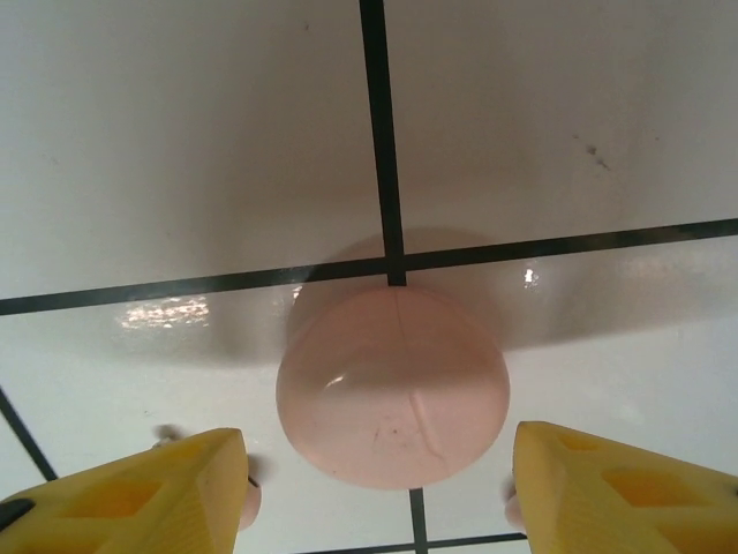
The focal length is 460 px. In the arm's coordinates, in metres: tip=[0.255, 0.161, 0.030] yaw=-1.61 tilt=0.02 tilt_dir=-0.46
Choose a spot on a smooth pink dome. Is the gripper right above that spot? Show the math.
Smooth pink dome: pixel (392, 387)
Spot straight below the gripper: (378, 444)
Offset right in the image: about 0.002 m
Offset up in the image: about 0.014 m
Image right, in the arm's axes = (cos(yaw), sin(yaw)) = (cos(-1.61), sin(-1.61)) = (-0.039, -0.999)
Image up, in the arm's axes = (-sin(yaw), cos(yaw)) = (0.999, -0.039)
Move = offset right * image right + offset up * image up = 0.002 * (-0.039, -0.999) + 0.014 * (0.999, -0.039) = (0.014, -0.003) m
Goal = tip + move = (0.255, 0.161) + (0.014, -0.003) = (0.269, 0.158) m
Distance to move = sqrt(0.014^2 + (-0.003)^2) = 0.014 m
Lined up (within 0.02 m)? 0.014 < 0.02, so yes
